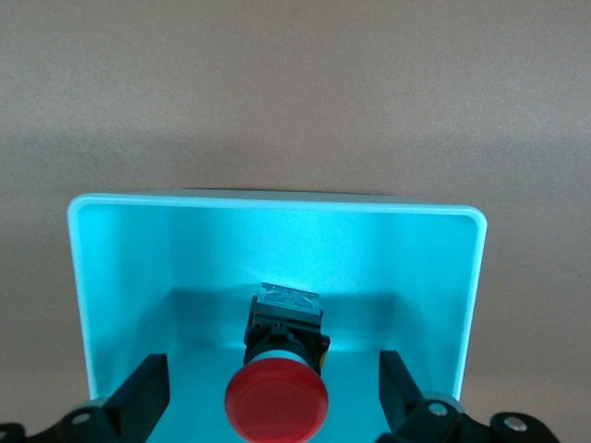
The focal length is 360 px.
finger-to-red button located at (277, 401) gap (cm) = 4
